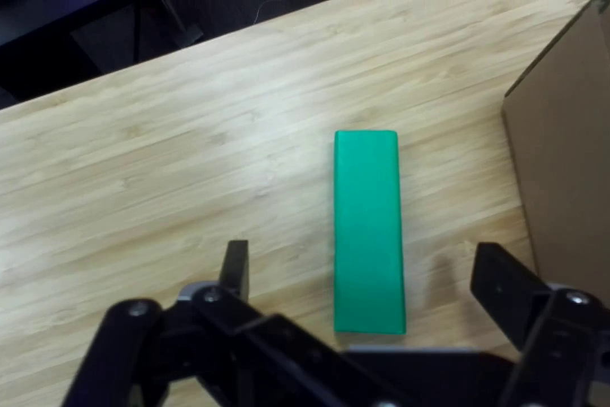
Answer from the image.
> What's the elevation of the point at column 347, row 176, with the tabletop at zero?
It's 1.7 centimeters up.
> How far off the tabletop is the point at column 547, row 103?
Its height is 3.5 centimeters.
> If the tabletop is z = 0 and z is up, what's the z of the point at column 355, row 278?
It's 1.7 centimeters up.
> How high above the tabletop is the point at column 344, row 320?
It's 1.8 centimeters up.
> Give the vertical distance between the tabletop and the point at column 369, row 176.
Its height is 1.7 centimeters.
